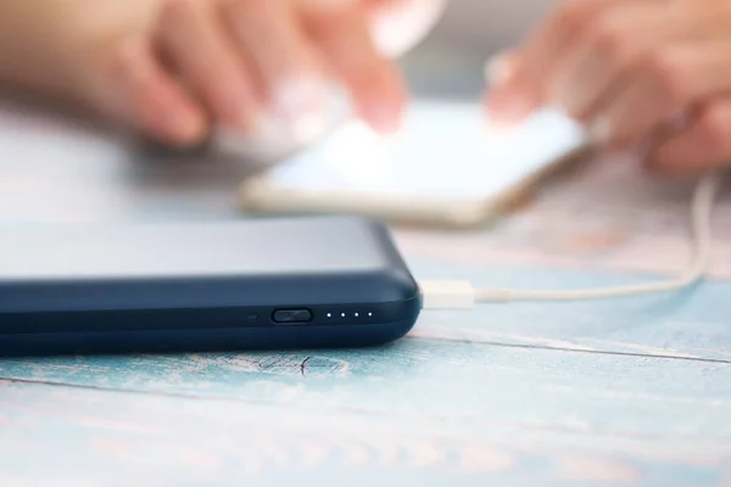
distance camera to the cable connector (metres)	0.311
the smartphone near (420, 167) distance from lens (metres)	0.412
pixel (725, 323) camera range (metres)	0.315
camera range to the white charging cable (metres)	0.335
range to pixel (692, 376) (metres)	0.290
the cable connector near (447, 295) → pixel (333, 356) length (metres)	0.033
pixel (255, 336) depth (from camera) (metres)	0.291
